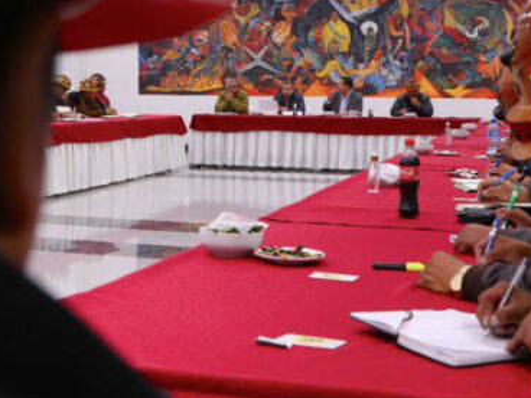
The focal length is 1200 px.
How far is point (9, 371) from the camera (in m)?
0.751
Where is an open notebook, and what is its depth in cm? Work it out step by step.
Position in the image: (439, 335)
Endpoints: (349, 315), (512, 356)
Apparent size = sqrt((512 - 349)^2 + (356 - 315)^2) = 168 px
Real size: about 27.1 cm
Distance from the camera = focal length * real size / apparent size = 1200 * 27.1 / 168 = 193.6 cm
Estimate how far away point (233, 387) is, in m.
1.716
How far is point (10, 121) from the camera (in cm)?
81.5
